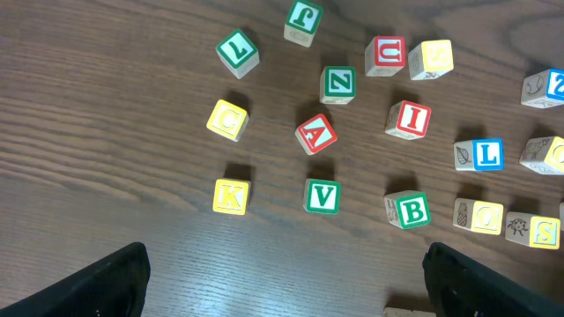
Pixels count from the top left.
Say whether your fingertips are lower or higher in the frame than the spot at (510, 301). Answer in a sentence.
The fingertips are higher in the frame.

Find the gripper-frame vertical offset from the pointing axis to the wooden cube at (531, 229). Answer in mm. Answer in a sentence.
The gripper's vertical error to the wooden cube at (531, 229), expressed in its own frame, is 110 mm down.

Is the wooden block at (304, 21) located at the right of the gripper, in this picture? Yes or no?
Yes.

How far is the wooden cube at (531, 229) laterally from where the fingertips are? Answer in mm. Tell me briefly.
For the wooden cube at (531, 229): 241 mm to the right.

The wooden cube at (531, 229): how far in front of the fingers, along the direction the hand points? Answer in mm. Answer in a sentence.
The wooden cube at (531, 229) is 146 mm ahead.

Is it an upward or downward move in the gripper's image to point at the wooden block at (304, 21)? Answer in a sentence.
It has to go up to point at the wooden block at (304, 21).

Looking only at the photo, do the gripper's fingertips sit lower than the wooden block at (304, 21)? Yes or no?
Yes.

